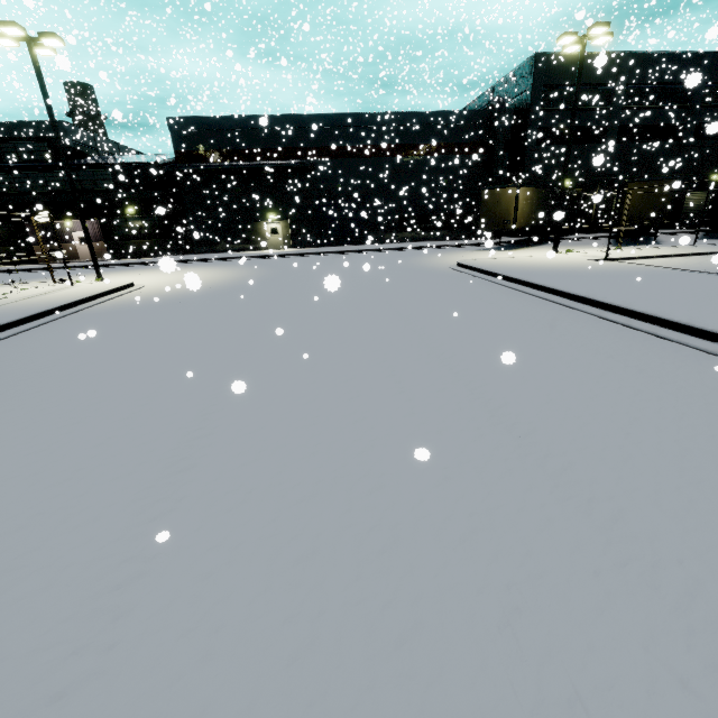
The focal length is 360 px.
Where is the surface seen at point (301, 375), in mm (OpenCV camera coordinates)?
(-971, 273, 6031)

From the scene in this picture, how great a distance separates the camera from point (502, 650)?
208 centimetres

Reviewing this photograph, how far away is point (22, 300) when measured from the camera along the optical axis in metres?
13.1

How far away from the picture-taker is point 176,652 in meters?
2.15

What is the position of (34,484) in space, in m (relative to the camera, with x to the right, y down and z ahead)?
(-3.34, 1.29, 3.69)

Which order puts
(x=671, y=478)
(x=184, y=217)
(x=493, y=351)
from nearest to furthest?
(x=671, y=478)
(x=493, y=351)
(x=184, y=217)

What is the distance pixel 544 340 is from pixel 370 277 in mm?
10085

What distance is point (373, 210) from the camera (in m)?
34.2

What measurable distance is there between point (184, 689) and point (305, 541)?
109 cm

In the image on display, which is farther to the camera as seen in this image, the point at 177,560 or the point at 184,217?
the point at 184,217

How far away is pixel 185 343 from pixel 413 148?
106 ft

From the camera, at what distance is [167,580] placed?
261cm

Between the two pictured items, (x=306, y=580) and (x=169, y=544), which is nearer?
(x=306, y=580)

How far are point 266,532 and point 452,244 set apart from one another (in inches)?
1181

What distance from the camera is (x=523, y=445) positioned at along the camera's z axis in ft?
12.8

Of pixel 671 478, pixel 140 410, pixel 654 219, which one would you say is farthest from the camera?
pixel 654 219

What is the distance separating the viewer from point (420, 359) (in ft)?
21.2

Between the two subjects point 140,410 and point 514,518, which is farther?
point 140,410

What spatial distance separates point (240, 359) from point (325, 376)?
199 centimetres

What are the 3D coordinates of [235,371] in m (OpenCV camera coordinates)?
(-2.18, 0.23, 6.30)

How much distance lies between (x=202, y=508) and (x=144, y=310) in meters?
10.6

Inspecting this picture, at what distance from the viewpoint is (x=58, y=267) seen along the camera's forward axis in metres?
26.8

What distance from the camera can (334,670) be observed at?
80.2 inches
